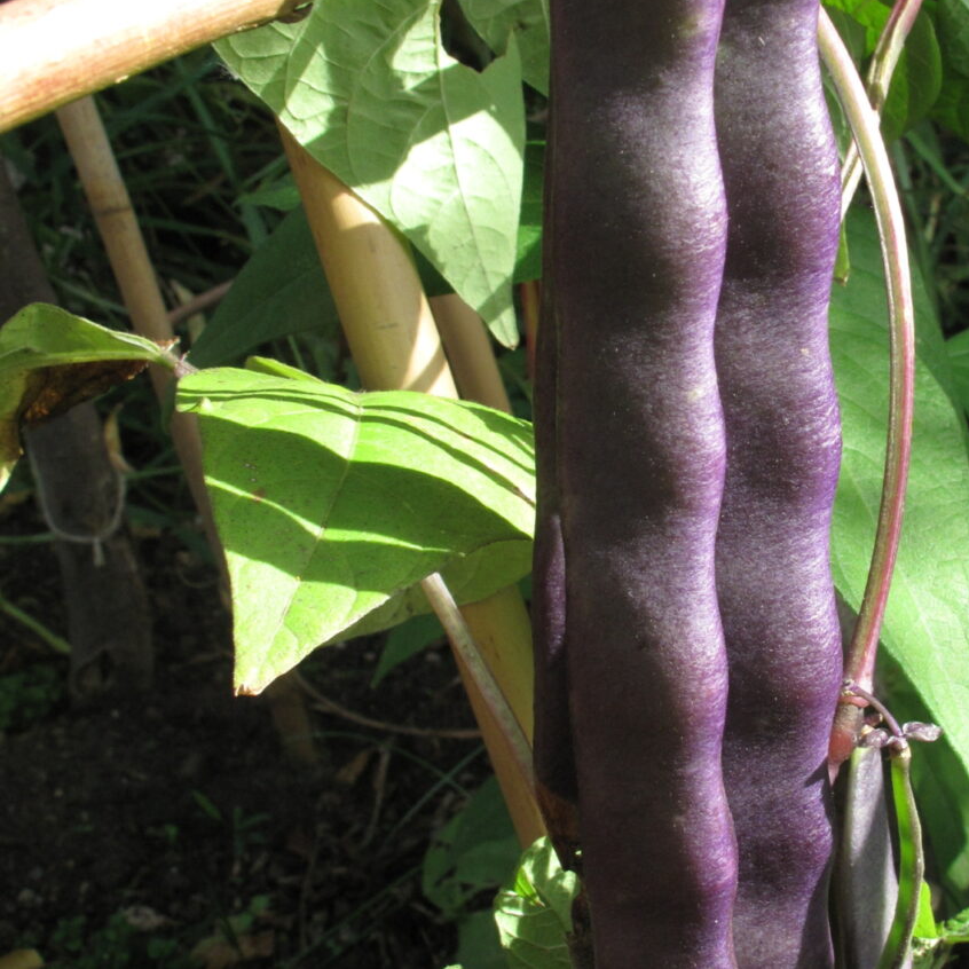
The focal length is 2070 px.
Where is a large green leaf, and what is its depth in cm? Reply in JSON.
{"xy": [929, 522], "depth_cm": 29.0}
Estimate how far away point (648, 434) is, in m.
0.23
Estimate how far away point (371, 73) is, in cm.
28.6
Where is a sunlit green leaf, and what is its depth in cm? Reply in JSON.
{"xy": [403, 123], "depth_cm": 28.8}
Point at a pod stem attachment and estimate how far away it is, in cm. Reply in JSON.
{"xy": [895, 385], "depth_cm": 25.1}
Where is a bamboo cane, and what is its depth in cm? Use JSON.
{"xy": [419, 367], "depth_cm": 29.3}
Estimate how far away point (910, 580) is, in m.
0.28
